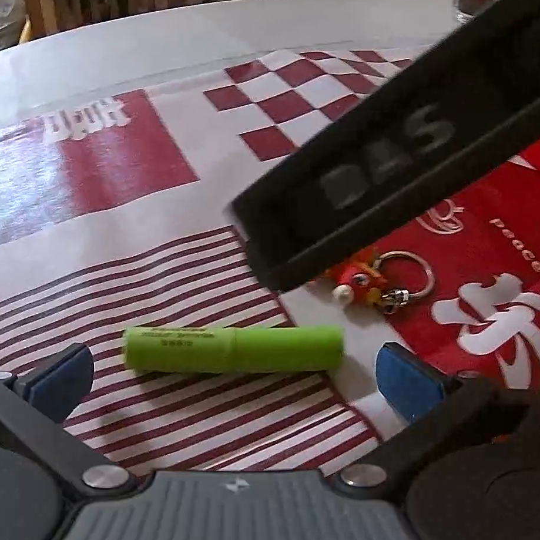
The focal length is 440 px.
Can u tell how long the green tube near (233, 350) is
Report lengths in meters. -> 0.080
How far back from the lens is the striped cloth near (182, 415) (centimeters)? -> 15.0
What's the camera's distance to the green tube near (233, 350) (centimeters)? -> 15.2
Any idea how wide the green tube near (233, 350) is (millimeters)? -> 17
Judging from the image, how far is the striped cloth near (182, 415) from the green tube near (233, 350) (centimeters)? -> 3.0
